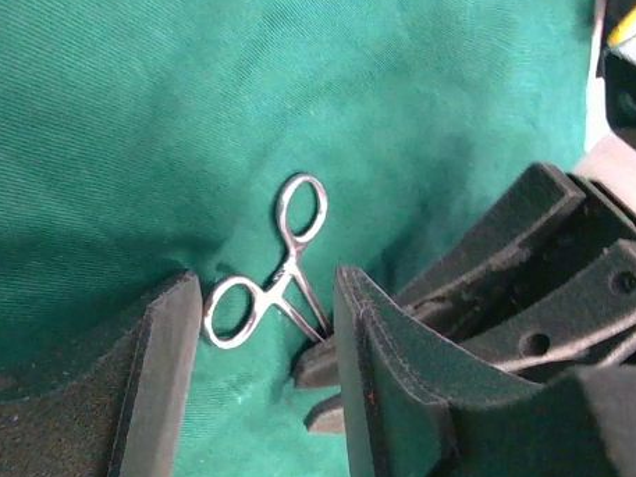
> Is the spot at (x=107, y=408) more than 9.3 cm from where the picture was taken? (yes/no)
No.
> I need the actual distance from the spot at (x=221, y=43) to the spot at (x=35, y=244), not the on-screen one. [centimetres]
~6.1 cm.
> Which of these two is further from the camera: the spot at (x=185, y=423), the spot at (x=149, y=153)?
The spot at (x=185, y=423).
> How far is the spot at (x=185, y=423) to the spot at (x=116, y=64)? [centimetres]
~11.1 cm.
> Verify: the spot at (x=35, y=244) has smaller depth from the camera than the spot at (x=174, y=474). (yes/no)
Yes.
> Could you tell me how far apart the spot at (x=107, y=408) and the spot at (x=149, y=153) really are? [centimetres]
~6.5 cm.
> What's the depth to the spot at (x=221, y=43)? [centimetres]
~12.5 cm.
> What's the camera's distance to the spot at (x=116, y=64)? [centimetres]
~10.7 cm.
